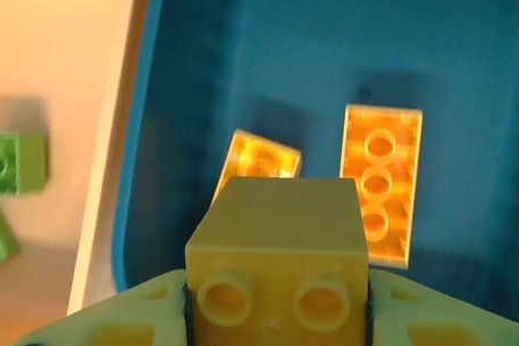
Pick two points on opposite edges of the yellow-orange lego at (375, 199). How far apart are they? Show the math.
True size ~ 6.4 cm
Edges: (370, 258), (384, 108)
Size in the image = sqrt((384 - 370)**2 + (258 - 108)**2) = 151 px
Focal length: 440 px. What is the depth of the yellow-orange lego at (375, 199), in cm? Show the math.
Depth = focal length * true size / size in the image = 440 * 6.4 / 151 = 18.6 cm
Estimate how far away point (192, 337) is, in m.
0.082
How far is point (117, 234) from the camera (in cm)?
16.3
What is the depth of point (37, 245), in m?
0.242
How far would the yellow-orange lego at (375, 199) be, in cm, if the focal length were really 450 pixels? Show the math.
Depth = focal length * true size / size in the image = 450 * 6.4 / 151 = 19.1 cm
